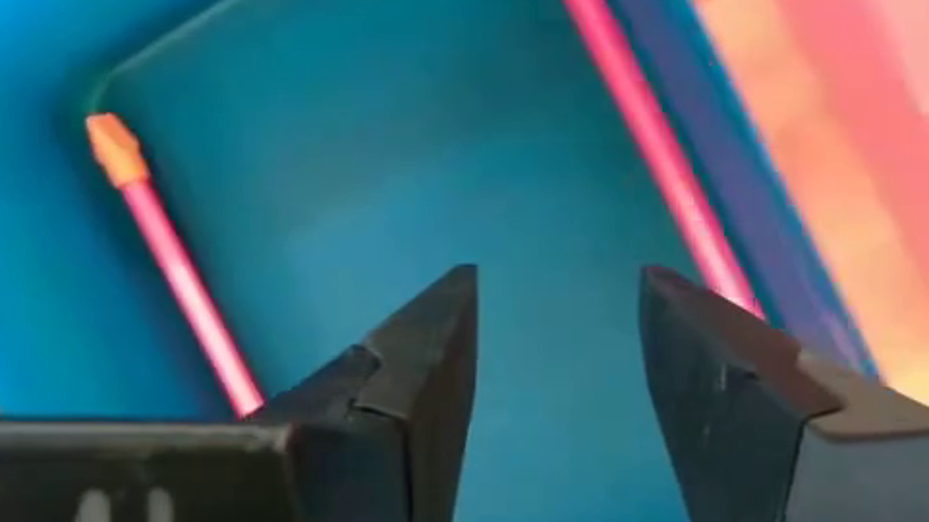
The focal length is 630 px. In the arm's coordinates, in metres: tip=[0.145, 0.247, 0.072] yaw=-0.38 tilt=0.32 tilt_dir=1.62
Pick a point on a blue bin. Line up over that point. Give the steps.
Blue bin: pixel (375, 122)
Where the gripper would land: (584, 232)
Gap right in the picture ≈ -0.066 m
Gap up in the picture ≈ 0.035 m
Picture right, in the arm's axes = (cos(yaw), sin(yaw)) = (cos(-0.38), sin(-0.38)) = (0.929, -0.371)
Picture up, in the arm's axes = (-sin(yaw), cos(yaw)) = (0.371, 0.929)
Move = gap right × picture right + gap up × picture up = -0.066 × (0.929, -0.371) + 0.035 × (0.371, 0.929) = (-0.048, 0.057) m
New position = tip + move = (0.145, 0.247) + (-0.048, 0.057) = (0.097, 0.304) m
Length of the move = √((-0.048)² + 0.057²) = 0.075 m
Lined up to begin with (within 0.02 m)? 0.075 ≥ 0.02, so no
